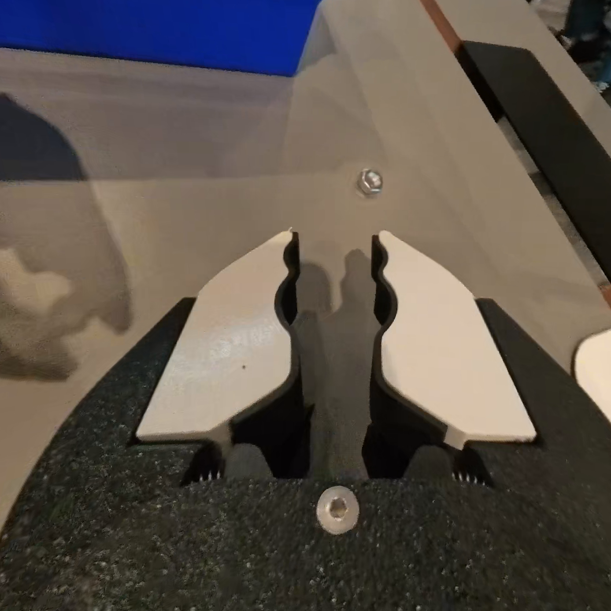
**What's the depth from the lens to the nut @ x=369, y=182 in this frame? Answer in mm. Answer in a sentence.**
The z-distance from the camera to the nut @ x=369, y=182 is 203 mm.

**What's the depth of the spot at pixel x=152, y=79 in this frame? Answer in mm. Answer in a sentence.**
The z-distance from the camera to the spot at pixel x=152, y=79 is 196 mm.

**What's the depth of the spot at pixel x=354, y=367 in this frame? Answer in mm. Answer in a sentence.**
The z-distance from the camera to the spot at pixel x=354, y=367 is 164 mm.

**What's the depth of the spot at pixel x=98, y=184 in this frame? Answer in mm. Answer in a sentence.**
The z-distance from the camera to the spot at pixel x=98, y=184 is 167 mm.

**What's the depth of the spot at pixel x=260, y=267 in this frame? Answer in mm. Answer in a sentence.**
The z-distance from the camera to the spot at pixel x=260, y=267 is 105 mm.

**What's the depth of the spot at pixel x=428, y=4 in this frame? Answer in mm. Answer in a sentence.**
The z-distance from the camera to the spot at pixel x=428, y=4 is 306 mm.

